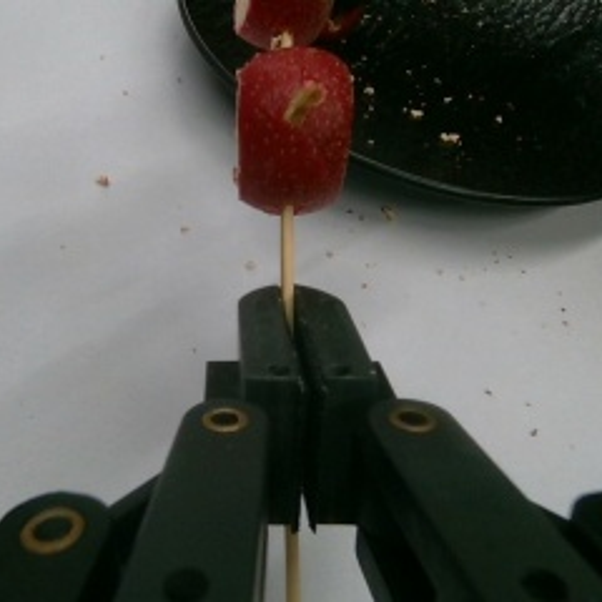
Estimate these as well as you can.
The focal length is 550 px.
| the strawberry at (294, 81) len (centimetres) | 2.5 |
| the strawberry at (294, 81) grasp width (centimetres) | 1.8 |
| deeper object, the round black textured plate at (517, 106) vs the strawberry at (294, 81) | round black textured plate |
